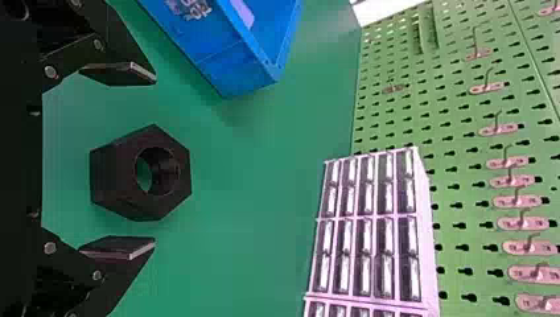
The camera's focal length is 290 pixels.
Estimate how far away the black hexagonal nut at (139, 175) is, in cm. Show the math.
Physical size ≈ 8.9 cm
Opposite edges: (137, 131), (143, 220)
Apparent size = √((143 − 137)² + (220 − 131)²) = 89 px
Depth = focal length × physical size / apparent size = 290 × 8.9 / 89 = 29.0 cm
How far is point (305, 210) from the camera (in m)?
0.626
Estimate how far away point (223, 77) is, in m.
0.416
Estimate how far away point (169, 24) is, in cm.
35.9
